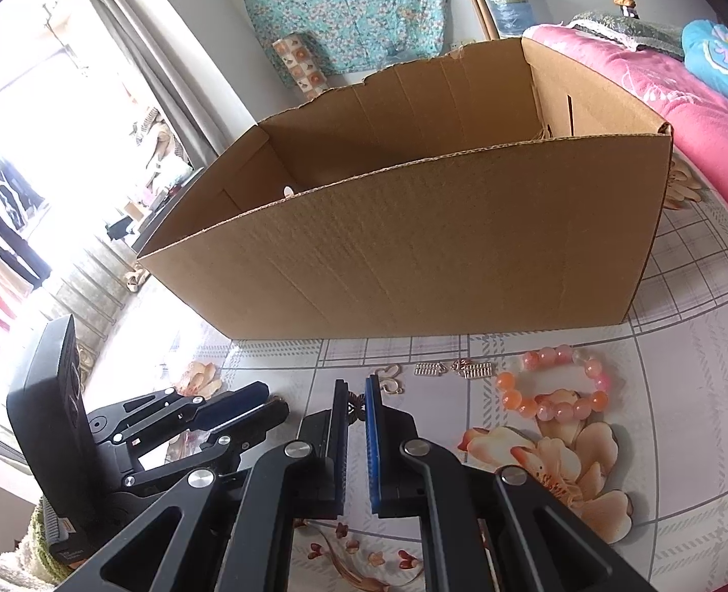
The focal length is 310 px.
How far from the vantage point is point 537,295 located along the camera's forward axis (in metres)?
0.129

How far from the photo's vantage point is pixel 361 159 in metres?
0.327

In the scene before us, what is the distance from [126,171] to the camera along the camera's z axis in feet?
6.074

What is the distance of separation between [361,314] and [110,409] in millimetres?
182

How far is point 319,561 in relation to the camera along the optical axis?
120mm

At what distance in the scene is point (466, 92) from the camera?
237 millimetres

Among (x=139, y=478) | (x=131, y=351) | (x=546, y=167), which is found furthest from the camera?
(x=131, y=351)

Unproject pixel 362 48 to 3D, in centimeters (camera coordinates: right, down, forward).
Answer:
(1.0, -160.2, 156.0)

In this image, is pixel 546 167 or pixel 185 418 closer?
pixel 546 167

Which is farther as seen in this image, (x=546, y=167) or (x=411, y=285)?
(x=411, y=285)

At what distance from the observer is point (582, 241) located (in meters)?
0.097

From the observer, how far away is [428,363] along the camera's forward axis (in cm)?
17.2

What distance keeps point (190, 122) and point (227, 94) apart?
27.8cm

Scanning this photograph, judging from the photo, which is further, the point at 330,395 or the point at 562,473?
the point at 330,395

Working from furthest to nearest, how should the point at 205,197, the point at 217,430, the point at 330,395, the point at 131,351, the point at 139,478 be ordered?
the point at 131,351, the point at 205,197, the point at 330,395, the point at 217,430, the point at 139,478

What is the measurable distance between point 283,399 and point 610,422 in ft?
0.648

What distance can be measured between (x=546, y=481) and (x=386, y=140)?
0.320m

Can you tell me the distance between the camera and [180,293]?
0.672ft

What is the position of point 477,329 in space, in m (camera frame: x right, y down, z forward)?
(0.063, 0.018, 0.165)

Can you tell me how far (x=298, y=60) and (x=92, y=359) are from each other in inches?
99.07

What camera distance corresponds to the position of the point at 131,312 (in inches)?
69.40

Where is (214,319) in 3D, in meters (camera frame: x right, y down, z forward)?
(-0.120, 0.018, 0.231)

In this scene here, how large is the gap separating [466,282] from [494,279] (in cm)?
1.3
